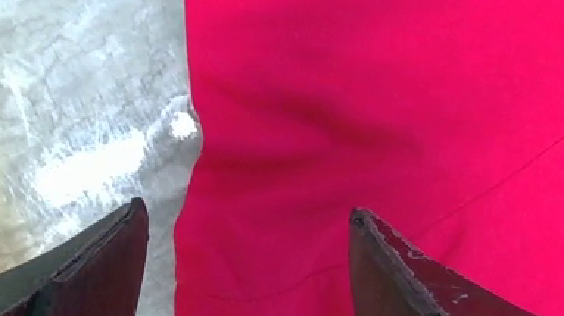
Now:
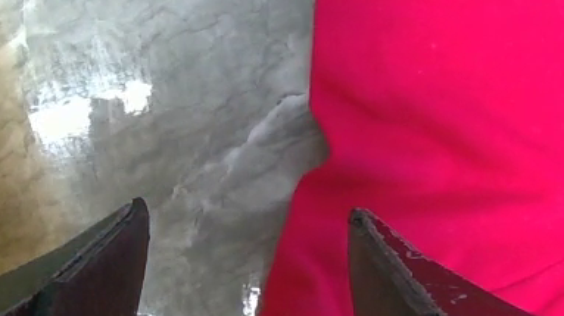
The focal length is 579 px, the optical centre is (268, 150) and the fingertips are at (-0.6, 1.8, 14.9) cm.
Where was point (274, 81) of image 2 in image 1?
[162, 85]
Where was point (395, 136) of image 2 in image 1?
[272, 119]
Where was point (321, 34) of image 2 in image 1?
[193, 39]
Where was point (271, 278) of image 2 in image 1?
[180, 257]
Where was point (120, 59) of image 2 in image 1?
[28, 84]
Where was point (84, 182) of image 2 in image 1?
[13, 191]
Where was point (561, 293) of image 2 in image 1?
[454, 245]
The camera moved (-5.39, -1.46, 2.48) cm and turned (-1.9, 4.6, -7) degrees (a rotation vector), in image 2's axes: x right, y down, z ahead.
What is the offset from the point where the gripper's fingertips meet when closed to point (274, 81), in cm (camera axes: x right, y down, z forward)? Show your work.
In image 1: (162, 85)
Lens distortion: small
With the camera's turn undone = (162, 85) rotated by (1.9, -4.6, 7) degrees = (123, 49)
Shift in x = 123 - 274 = -151 px
Pixels from centre = 123 - 268 = -145 px
Depth = (focal length × move right - pixels from centre × move ahead) / shift = (579 × (-5.39) - (-145) × 2.48) / (-151) = (-3120.81 - (-359.6)) / (-151) = -2761.21 / (-151) = 18.3 cm
Right of the camera = (x - centre x) × depth / focal length = (274 - 268) × 18.3 / 579 = 0.2 cm
Down from the camera = (y - centre y) × depth / focal length = (81 - 150) × 18.3 / 579 = -2.2 cm
From the fingertips = (right, down, depth) - fingertips = (0.2, -2.2, 18.3) - (-0.6, 1.8, 14.9) = (0.8, -4.0, 3.4) cm
Would the fingertips close on that exact spot? no
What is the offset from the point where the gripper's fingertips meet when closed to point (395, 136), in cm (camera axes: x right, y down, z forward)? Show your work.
In image 1: (272, 119)
Lens distortion: small
With the camera's turn undone = (272, 119) rotated by (1.9, -4.6, 7) degrees = (230, 98)
Shift in x = 230 - 395 = -165 px
Pixels from centre = 230 - 268 = -38 px
Depth = (focal length × move right - pixels from centre × move ahead) / shift = (579 × (-5.39) - (-38) × 2.48) / (-165) = (-3120.81 - (-94.24)) / (-165) = -3026.57 / (-165) = 18.3 cm
Right of the camera = (x - centre x) × depth / focal length = (395 - 268) × 18.3 / 579 = 4.0 cm
Down from the camera = (y - centre y) × depth / focal length = (136 - 150) × 18.3 / 579 = -0.4 cm
From the fingertips = (right, down, depth) - fingertips = (4.0, -0.4, 18.3) - (-0.6, 1.8, 14.9) = (4.6, -2.2, 3.4) cm
Would the fingertips close on that exact spot? no
